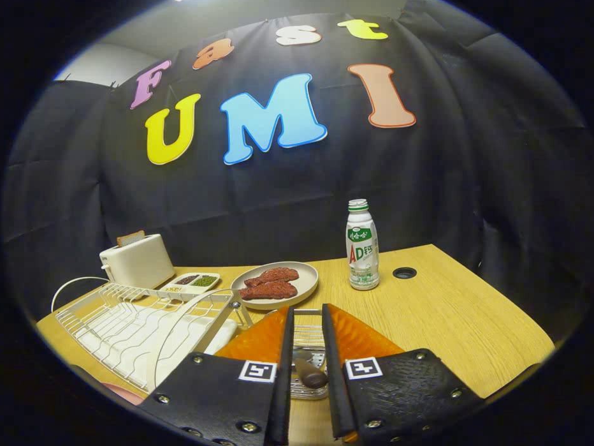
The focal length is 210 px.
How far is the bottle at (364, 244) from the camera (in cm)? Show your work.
Real size: about 6.0 cm
Edges: (345, 246), (377, 243)
Apparent size = sqrt((377 - 345)^2 + (246 - 243)^2) = 32 px
Depth = focal length * real size / apparent size = 210 * 6.0 / 32 = 39.4 cm
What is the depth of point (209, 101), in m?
0.571
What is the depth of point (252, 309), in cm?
36.8
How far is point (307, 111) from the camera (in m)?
0.536
